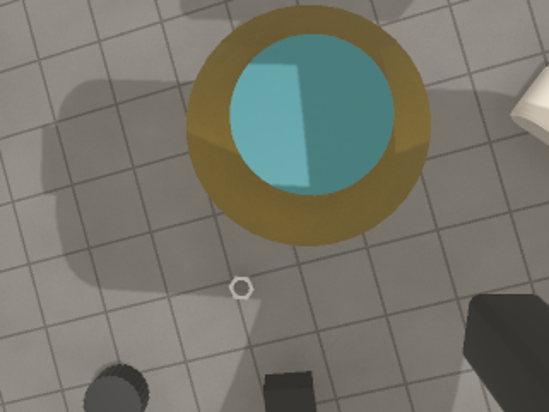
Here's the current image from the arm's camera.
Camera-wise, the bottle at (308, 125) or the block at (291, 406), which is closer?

the bottle

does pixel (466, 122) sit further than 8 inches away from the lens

yes

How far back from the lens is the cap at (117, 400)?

10.9 inches

